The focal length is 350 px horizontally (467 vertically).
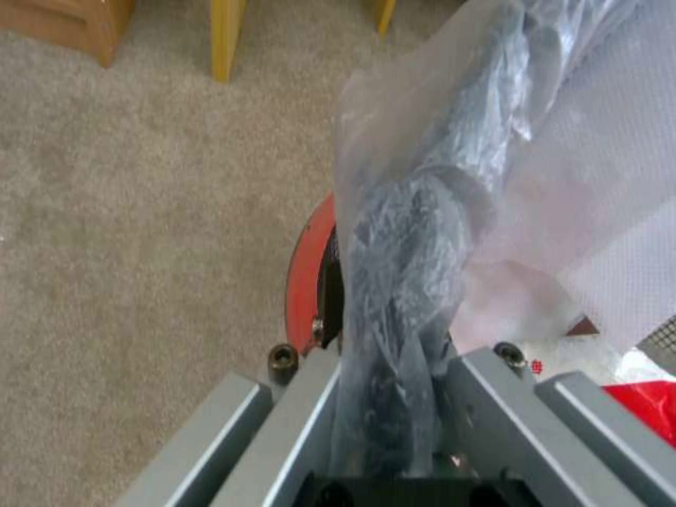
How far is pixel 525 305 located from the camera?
174 mm

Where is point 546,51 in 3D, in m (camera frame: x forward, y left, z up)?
(0.082, -0.050, 0.036)

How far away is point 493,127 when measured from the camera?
0.278 feet

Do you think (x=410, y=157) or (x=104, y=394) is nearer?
(x=410, y=157)

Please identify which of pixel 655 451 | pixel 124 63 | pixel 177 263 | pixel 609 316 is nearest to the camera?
pixel 655 451

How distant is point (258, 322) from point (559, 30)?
39.6cm

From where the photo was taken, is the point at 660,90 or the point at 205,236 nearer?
the point at 660,90

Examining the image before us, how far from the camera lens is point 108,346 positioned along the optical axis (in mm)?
381

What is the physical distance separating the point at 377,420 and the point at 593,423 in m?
0.046

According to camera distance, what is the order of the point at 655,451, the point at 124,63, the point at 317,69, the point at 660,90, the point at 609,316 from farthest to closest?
the point at 317,69 > the point at 124,63 > the point at 609,316 > the point at 660,90 > the point at 655,451

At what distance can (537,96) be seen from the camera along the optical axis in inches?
3.41

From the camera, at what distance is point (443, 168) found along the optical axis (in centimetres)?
8.6

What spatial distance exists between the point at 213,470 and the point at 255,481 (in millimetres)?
11

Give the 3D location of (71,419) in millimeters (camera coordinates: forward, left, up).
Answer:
(348, 269, -129)

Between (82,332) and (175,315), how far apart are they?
3.75 inches

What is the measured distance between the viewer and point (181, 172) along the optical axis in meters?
0.486

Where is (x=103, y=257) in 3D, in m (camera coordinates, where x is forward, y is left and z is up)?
(0.415, 0.280, -0.006)

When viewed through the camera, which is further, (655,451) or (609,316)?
(609,316)

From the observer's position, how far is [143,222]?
44.4 cm

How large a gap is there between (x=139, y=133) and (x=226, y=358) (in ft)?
0.924

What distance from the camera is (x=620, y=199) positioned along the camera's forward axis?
129 millimetres

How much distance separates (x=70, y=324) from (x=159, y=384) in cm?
11.0

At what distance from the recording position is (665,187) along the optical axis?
0.125m
